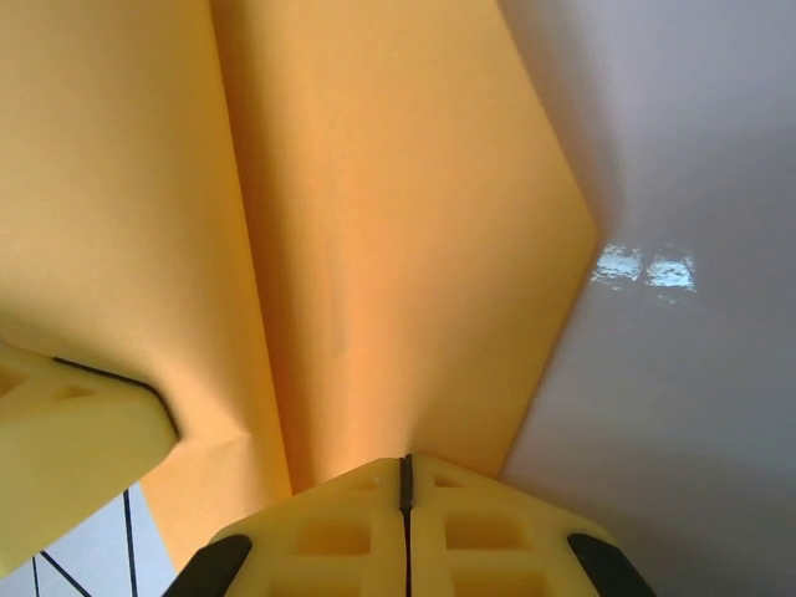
1. Please estimate how far the paper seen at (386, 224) lies ahead of the gripper tips along its pointing axis.
The paper is 1.0cm ahead.
2. What lateral and vertical jog brings the TCP onto the line toward the paper?
0.4cm left and 4.8cm up in the gripper frame.
